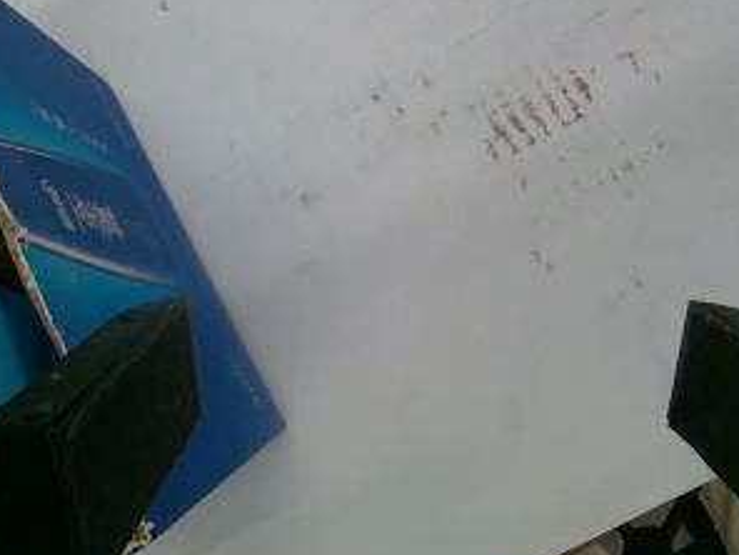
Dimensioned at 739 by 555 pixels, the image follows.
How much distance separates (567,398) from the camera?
30.6 centimetres

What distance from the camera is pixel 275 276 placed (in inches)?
12.72

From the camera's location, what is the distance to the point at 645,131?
11.94 inches

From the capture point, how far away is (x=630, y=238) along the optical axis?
300 millimetres

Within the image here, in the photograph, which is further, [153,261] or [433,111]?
[433,111]

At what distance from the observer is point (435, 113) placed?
317 mm

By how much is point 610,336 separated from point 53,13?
38.9 centimetres

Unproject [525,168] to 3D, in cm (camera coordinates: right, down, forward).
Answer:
(8.9, -6.2, 30.8)

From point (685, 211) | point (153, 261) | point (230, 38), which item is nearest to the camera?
point (153, 261)

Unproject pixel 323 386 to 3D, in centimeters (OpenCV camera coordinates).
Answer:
(-2.7, 6.4, 31.8)

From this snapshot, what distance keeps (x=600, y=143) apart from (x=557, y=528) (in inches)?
8.69

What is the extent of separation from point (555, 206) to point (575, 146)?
0.036 metres

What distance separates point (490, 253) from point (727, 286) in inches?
5.22

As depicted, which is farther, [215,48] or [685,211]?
[215,48]

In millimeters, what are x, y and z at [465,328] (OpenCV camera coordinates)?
(56, 30, 313)

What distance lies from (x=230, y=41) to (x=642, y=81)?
9.56 inches

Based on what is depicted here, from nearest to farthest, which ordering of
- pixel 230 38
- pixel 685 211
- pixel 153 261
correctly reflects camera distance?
pixel 153 261, pixel 685 211, pixel 230 38

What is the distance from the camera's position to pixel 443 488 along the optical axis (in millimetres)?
310

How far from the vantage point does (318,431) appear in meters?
0.316

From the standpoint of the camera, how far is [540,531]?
1.002 ft

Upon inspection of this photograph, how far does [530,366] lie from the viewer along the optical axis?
30.9cm

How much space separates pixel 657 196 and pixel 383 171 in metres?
0.156

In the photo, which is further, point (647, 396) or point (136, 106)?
point (136, 106)
